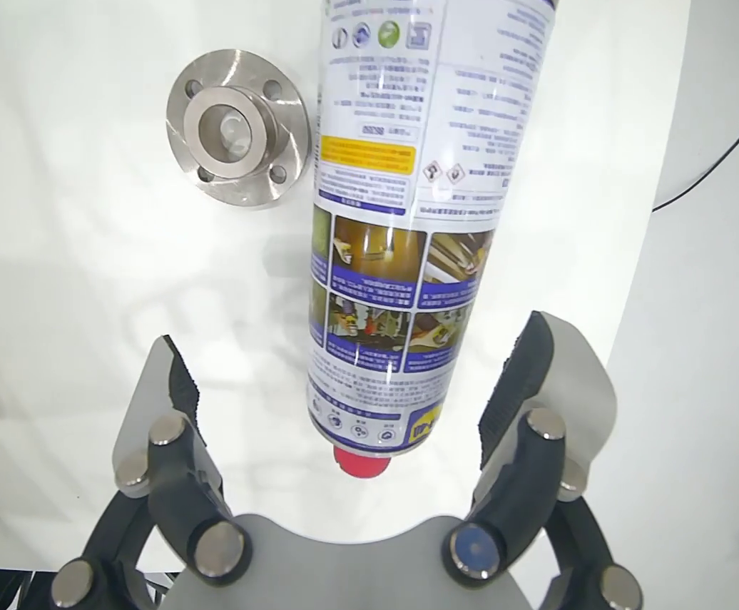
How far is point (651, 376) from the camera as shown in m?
1.027

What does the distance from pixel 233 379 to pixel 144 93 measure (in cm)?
14.8

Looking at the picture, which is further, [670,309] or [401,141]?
[670,309]

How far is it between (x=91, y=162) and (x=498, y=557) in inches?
7.55

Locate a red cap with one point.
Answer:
[362, 464]

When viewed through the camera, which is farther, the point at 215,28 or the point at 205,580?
the point at 215,28

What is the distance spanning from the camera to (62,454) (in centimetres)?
22.9

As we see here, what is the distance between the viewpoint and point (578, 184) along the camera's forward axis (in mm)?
151

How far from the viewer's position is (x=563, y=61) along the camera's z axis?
127mm

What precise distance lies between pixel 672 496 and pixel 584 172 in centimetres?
179.4

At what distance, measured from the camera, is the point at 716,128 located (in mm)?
705

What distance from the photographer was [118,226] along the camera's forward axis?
153 millimetres

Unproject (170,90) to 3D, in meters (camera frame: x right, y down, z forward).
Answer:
(-0.078, -0.083, 0.126)

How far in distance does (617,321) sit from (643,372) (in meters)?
1.092

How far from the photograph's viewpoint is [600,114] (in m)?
0.137

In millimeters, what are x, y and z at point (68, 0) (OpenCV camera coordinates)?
(-110, -111, 108)

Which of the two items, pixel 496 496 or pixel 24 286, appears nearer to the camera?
pixel 496 496

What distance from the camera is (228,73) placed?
0.121 metres
